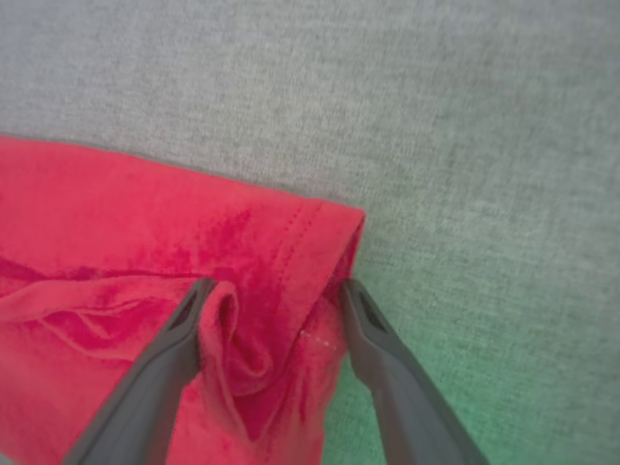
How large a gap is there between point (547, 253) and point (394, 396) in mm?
69

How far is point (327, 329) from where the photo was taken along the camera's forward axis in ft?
0.335

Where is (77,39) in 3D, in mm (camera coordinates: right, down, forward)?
(-110, -92, 136)

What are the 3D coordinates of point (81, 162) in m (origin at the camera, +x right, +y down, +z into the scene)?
(-0.093, -0.029, 0.120)

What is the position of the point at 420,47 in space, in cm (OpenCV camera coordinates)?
(3.8, -6.4, 11.3)

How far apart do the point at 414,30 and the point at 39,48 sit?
17.4 cm

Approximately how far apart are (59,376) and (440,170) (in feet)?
0.533

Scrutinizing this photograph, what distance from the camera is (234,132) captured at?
0.118 metres

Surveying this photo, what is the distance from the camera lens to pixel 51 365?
117 mm

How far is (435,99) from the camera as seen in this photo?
0.361ft

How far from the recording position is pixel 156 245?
11.2cm

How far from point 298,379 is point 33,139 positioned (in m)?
0.158

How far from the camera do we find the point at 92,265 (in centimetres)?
11.6

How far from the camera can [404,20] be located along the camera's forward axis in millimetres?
115

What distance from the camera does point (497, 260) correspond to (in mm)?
102

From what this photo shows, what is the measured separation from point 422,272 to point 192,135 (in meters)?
0.097

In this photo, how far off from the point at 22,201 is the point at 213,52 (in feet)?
0.338

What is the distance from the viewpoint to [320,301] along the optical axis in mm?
103
